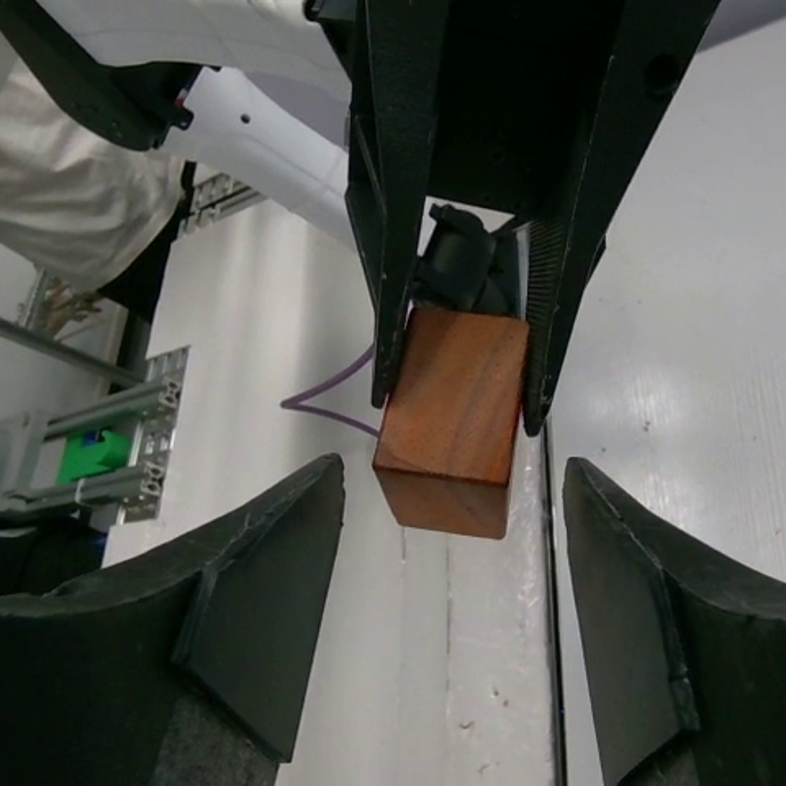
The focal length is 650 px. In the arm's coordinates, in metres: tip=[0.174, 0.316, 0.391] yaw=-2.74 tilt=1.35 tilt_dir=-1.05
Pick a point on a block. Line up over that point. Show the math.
Block: at (452, 413)
Going straight down, the gripper lands at: (451, 469)
Offset right in the picture ≈ 0.007 m
Offset up in the picture ≈ 0.009 m
Picture right, in the arm's axes = (cos(yaw), sin(yaw)) = (cos(-2.74), sin(-2.74)) = (-0.920, -0.391)
Picture up, in the arm's axes = (-sin(yaw), cos(yaw)) = (0.391, -0.920)
Move = offset right · picture right + offset up · picture up = 0.007 · (-0.920, -0.391) + 0.009 · (0.391, -0.920) = (-0.003, -0.011) m
Target = tip + move = (0.174, 0.316) + (-0.003, -0.011) = (0.171, 0.305) m
Distance to move = √((-0.003)² + (-0.011)²) = 0.011 m
Lined up already (within 0.02 m)? 0.011 < 0.02, so yes
